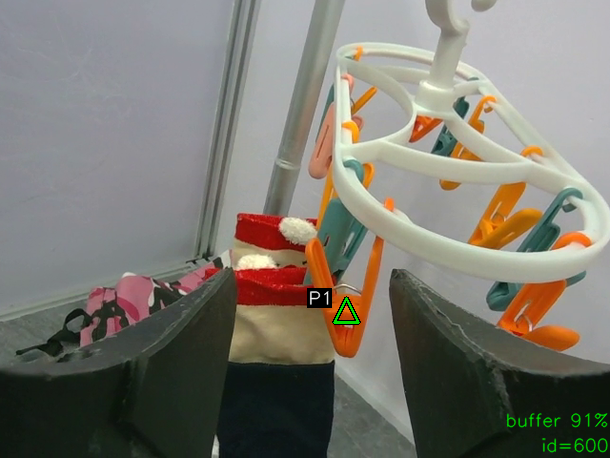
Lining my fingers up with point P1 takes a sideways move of 14mm right.
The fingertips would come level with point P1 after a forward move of 6mm.
